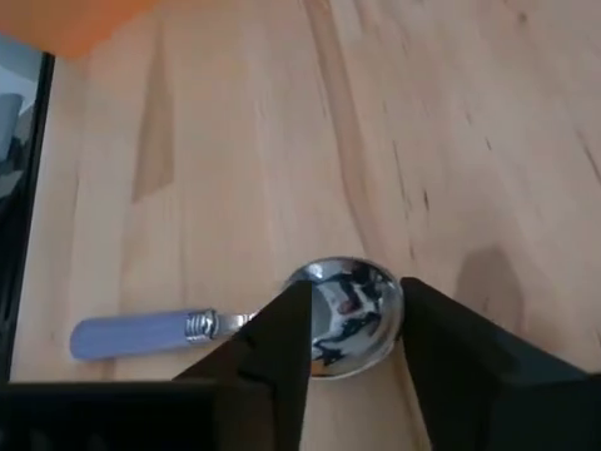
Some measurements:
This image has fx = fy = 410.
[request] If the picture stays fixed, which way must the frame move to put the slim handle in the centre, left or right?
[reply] Left
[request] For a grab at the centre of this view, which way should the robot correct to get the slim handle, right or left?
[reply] Left
